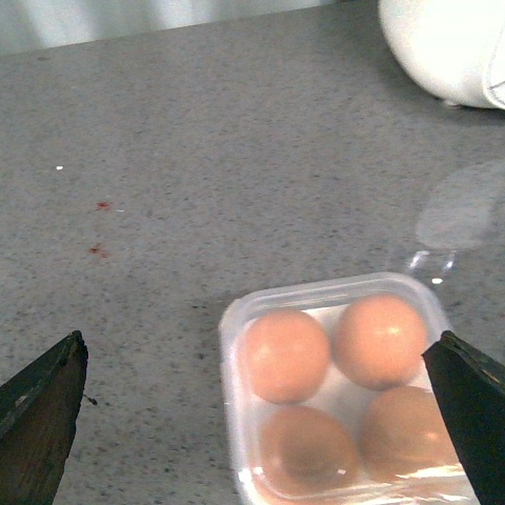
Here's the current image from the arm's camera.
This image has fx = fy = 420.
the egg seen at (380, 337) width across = 4 cm
